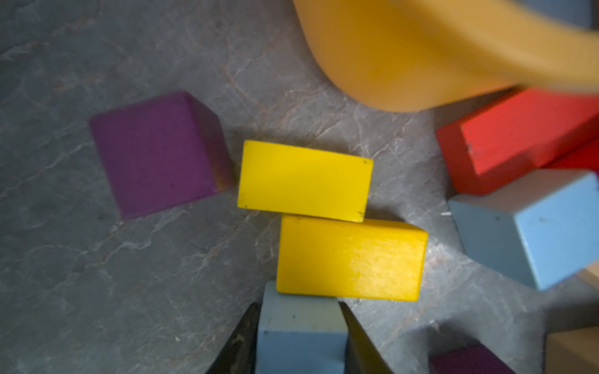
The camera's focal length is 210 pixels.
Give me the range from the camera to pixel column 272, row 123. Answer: 0.090 metres
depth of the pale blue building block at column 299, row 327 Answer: 0.070 metres
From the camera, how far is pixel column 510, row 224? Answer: 0.071 metres
